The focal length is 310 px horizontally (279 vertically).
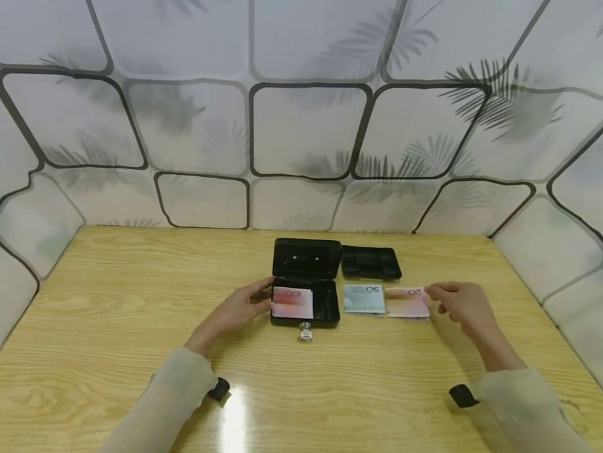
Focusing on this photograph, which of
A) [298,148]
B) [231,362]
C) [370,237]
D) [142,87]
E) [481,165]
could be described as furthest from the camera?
[370,237]

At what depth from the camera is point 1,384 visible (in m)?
0.429

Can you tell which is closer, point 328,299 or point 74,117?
point 74,117

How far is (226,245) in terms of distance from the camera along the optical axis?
70.5 cm

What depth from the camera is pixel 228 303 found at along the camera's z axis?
50.7 centimetres

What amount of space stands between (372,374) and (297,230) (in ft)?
1.206

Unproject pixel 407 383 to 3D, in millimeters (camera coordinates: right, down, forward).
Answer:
(168, 280, 531)

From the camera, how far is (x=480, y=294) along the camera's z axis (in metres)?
0.535

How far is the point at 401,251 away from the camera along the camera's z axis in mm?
735

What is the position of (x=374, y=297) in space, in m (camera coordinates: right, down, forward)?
(0.139, 0.153, 0.629)

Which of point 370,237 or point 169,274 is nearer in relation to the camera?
point 169,274

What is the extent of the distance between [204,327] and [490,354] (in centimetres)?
40.3

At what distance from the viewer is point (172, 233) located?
2.344ft

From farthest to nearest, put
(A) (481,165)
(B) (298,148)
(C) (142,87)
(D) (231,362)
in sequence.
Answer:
1. (A) (481,165)
2. (B) (298,148)
3. (D) (231,362)
4. (C) (142,87)

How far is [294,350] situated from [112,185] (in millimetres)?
500

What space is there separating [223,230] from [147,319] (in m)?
0.279

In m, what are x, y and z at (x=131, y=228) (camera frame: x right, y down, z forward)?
(-0.401, 0.007, 0.698)

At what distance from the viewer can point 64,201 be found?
59.3 cm

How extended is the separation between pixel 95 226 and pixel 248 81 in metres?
0.520

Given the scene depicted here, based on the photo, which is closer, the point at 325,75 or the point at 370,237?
the point at 325,75

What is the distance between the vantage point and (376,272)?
676 mm

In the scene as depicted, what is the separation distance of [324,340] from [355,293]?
0.124 m

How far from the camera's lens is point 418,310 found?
620 mm
